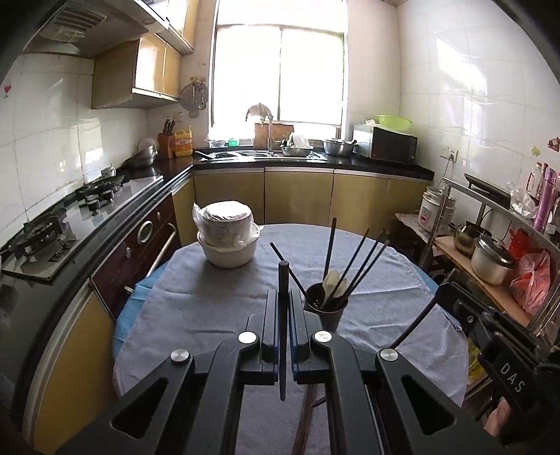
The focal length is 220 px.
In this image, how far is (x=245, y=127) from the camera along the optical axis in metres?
1.606

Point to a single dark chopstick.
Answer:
(282,336)

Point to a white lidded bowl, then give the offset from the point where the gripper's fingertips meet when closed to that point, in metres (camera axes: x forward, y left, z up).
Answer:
(228, 242), offset (0.408, 0.131, 0.030)

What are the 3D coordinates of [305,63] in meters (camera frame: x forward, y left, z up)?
(1.351, -0.218, 1.492)

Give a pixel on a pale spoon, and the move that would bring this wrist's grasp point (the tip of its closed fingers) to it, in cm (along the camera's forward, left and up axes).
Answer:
(331, 282), offset (26.0, -9.7, -4.4)

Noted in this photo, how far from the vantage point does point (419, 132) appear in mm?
1346

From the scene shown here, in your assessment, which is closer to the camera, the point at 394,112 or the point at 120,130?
the point at 120,130

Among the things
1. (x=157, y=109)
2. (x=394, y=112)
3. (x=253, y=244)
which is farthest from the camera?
(x=394, y=112)

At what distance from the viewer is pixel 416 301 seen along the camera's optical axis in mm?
481

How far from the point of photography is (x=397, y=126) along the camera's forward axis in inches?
52.10

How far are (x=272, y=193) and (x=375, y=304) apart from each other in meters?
0.942

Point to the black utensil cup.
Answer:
[327, 312]

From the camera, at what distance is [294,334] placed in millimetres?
83

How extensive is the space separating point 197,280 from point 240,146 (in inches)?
55.14

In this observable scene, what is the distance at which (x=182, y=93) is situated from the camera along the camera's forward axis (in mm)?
1292

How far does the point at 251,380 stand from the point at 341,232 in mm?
793

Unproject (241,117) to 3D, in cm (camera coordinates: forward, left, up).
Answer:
(155.8, 31.5, 102.3)

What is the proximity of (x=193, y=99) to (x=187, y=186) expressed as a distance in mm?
903

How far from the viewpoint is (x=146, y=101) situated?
40.04 inches

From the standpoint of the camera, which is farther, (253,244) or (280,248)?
(280,248)

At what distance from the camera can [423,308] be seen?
456 mm
